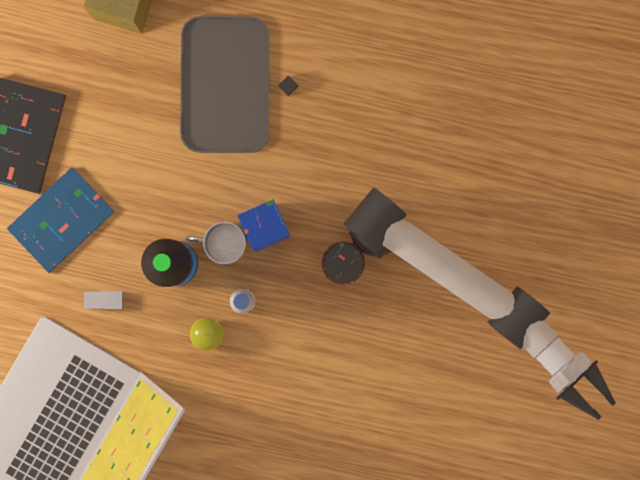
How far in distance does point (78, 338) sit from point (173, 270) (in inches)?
14.00

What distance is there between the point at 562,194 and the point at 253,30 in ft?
2.227

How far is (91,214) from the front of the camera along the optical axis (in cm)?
329.3

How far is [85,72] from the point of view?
3.312 metres

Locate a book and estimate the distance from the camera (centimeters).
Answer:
(60, 220), 329.2 centimeters

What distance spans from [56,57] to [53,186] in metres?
0.252

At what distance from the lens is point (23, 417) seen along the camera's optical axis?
328.7cm

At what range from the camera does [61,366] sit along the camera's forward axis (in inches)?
129.49

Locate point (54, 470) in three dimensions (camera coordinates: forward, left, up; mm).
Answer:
(3284, 511, -443)

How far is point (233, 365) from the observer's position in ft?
10.837

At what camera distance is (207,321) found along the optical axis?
325.5 centimetres

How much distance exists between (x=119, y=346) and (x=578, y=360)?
2.935ft

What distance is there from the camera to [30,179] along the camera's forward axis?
3.285 meters

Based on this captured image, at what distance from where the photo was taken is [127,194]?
3308mm

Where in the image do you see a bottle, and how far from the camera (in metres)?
[169, 262], 2.995 metres

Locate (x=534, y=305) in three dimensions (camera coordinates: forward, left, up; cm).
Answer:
(299.6, -37.6, -11.5)
